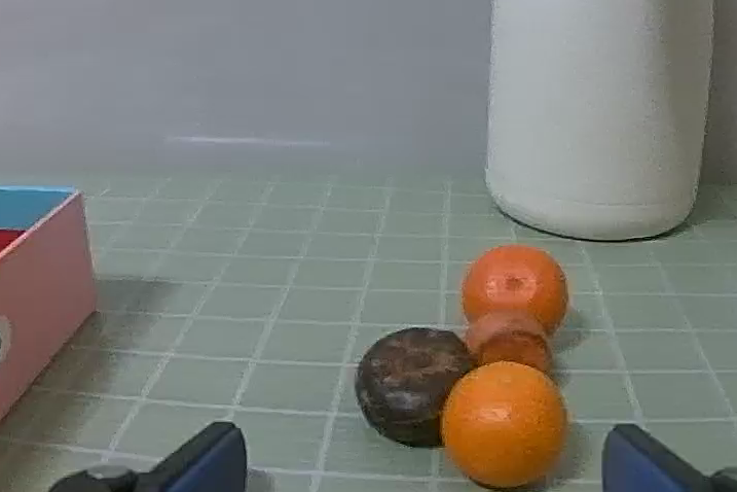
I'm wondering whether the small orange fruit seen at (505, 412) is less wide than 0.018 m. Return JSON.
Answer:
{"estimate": false}
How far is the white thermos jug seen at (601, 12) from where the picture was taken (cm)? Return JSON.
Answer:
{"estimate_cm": 35.2}
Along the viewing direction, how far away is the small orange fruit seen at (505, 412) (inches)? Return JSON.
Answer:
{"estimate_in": 8.3}
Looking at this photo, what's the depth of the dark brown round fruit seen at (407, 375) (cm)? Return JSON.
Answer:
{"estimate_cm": 24.2}
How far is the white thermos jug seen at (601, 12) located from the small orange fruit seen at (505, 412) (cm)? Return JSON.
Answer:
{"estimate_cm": 22.4}
